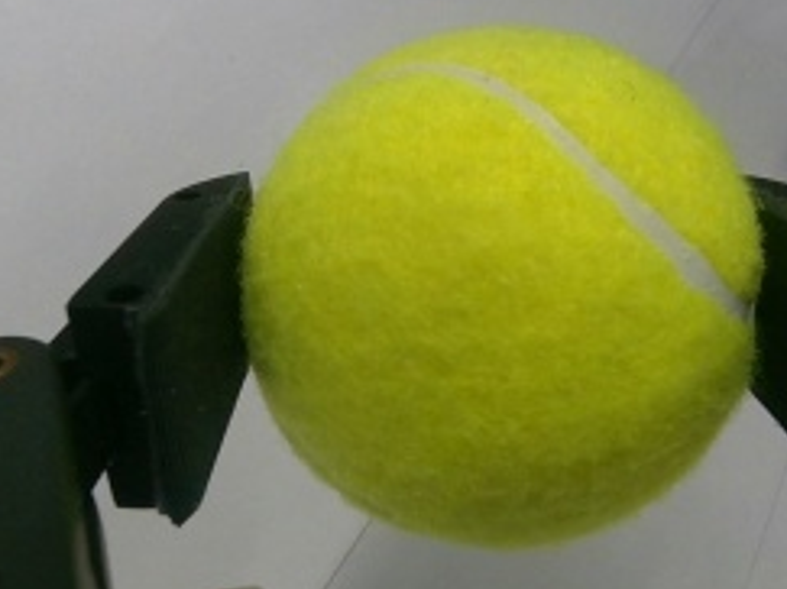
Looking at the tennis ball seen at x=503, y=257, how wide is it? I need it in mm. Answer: 67 mm
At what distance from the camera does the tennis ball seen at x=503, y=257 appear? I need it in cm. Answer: 7.9 cm
